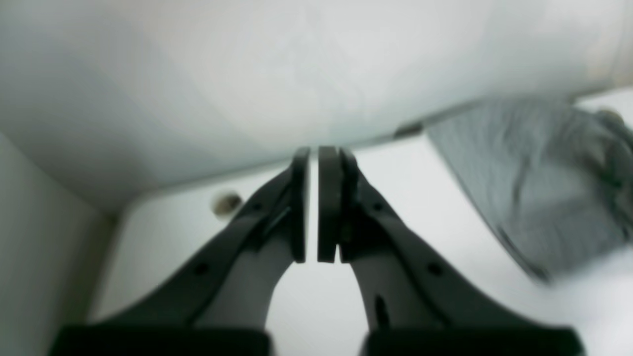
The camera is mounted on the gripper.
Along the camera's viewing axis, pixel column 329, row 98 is 583 mm out.
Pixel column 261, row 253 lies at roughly 80 mm from the camera.
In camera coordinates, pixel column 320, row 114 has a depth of 606 mm.
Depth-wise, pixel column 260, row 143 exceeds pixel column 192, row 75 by 132 mm.
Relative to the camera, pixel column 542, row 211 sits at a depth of 455 mm.
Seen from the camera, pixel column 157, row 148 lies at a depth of 609 mm.
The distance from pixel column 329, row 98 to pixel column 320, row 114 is 42 mm.
